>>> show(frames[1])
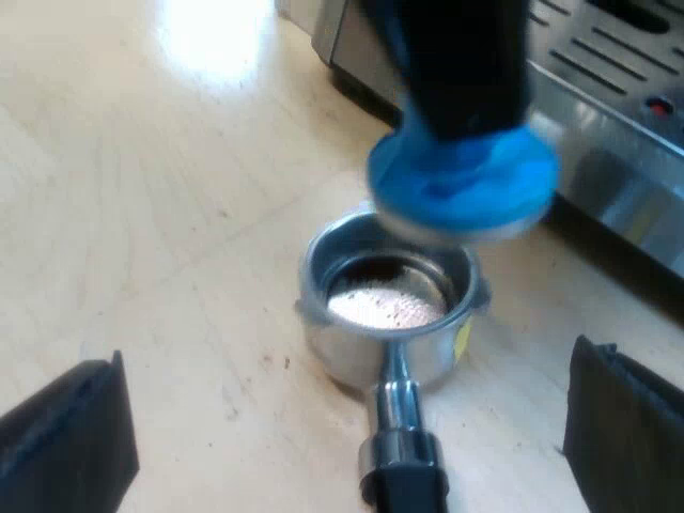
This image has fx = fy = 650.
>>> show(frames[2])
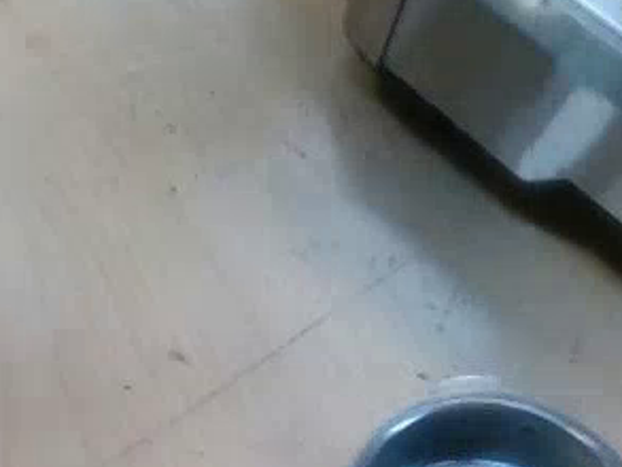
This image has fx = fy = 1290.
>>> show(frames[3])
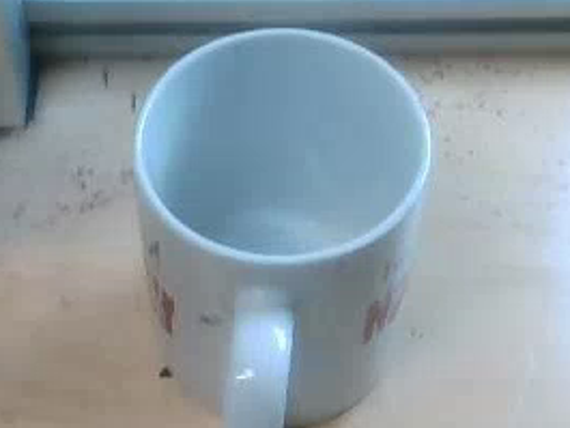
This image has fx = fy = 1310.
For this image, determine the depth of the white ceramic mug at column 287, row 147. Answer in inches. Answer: 16.2 in
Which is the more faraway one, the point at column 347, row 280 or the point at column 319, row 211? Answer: The point at column 319, row 211
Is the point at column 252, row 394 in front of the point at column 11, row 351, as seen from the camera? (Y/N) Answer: Y
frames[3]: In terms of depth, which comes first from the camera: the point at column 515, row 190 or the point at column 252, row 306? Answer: The point at column 252, row 306
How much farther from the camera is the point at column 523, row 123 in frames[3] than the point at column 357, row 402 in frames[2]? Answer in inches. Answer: 7.3 in
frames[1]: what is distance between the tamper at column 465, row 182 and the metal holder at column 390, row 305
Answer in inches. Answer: 3.5 in
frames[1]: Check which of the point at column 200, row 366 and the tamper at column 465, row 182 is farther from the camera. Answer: The point at column 200, row 366
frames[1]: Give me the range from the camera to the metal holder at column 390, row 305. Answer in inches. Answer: 9.6 in
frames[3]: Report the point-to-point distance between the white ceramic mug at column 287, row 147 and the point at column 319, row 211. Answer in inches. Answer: 1.1 in
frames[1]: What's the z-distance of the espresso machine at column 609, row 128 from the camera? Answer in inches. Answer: 9.6 in
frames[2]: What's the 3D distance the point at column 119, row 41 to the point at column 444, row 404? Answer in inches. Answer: 6.7 in
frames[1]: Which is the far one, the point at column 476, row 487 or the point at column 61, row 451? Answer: The point at column 476, row 487
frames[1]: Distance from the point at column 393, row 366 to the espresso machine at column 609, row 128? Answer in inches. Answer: 4.9 in
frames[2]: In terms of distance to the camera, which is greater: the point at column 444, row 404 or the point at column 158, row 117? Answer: The point at column 158, row 117
